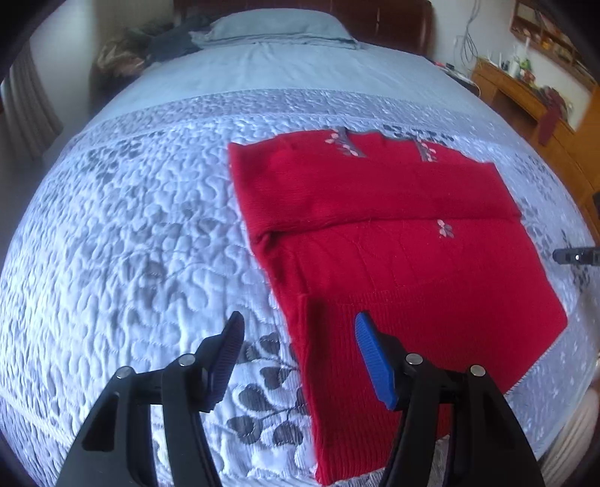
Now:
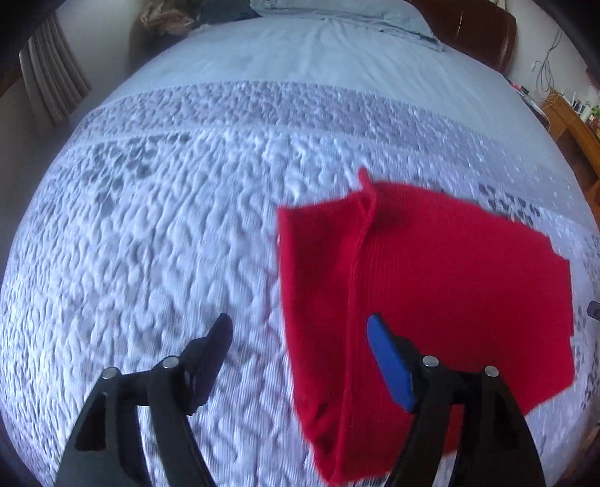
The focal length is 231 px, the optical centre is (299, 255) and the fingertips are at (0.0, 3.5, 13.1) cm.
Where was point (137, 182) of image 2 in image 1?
[130, 160]
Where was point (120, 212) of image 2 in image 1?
[119, 177]
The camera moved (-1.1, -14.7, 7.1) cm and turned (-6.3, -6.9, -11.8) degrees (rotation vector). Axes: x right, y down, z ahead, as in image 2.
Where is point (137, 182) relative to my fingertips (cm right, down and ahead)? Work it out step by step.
In image 1: (130, 160)
Lens distortion: too large to triangulate
Depth ≈ 20.9 cm
Right of the camera ≈ -18.7 cm
Down from the camera ≈ -8.4 cm
From the fingertips = (right, down, depth) - fingertips = (-18.7, -8.4, 20.9) - (0.0, 3.5, 13.1) = (-18.7, -11.9, 7.8) cm
Between the fingers? no
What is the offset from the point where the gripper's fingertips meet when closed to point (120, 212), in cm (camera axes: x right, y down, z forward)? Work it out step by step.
In image 1: (119, 177)
Lens distortion: too large to triangulate
Depth ≈ 19.2 cm
Right of the camera ≈ -19.5 cm
Down from the camera ≈ -4.7 cm
From the fingertips = (right, down, depth) - fingertips = (-19.5, -4.7, 19.2) - (0.0, 3.5, 13.1) = (-19.5, -8.2, 6.1) cm
Between the fingers? no
